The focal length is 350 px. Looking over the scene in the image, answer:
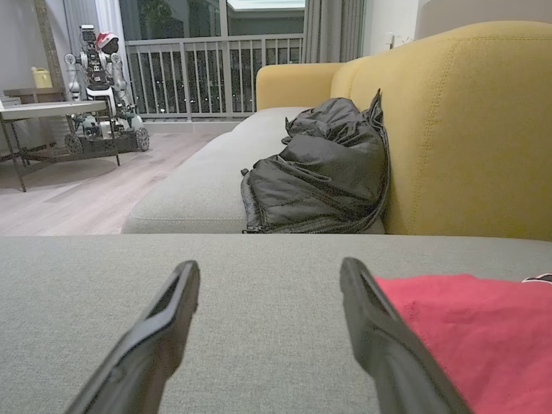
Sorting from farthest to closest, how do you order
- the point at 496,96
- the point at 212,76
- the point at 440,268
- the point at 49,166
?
the point at 212,76 > the point at 49,166 > the point at 496,96 > the point at 440,268

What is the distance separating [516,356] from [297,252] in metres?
0.270

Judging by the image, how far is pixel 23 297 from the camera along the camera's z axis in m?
0.373

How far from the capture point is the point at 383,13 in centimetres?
260.3

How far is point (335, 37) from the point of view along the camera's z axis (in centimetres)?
374.2

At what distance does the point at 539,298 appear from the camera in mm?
255

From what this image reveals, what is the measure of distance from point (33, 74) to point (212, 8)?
6.712ft

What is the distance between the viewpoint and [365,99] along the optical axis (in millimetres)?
1163

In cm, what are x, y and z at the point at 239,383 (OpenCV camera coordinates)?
(-2.8, 13.5, 26.5)

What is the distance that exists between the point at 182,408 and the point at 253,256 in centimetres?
22.3

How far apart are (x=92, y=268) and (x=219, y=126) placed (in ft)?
12.807

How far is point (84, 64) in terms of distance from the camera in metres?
2.883

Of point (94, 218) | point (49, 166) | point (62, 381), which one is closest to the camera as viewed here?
point (62, 381)

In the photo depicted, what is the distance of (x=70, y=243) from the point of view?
0.517 m

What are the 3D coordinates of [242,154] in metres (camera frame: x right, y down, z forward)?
(-0.102, -0.159, 1.076)

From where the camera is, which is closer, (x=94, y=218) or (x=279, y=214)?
(x=279, y=214)

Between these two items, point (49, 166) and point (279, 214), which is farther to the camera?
point (49, 166)

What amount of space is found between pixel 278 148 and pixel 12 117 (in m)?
1.881

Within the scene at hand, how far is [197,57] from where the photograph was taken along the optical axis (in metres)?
4.141

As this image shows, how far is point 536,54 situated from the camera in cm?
55.4

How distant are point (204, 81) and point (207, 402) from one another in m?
4.377

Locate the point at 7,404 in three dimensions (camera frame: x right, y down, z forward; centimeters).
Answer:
(-20.2, 14.9, 25.0)

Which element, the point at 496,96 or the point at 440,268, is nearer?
the point at 440,268
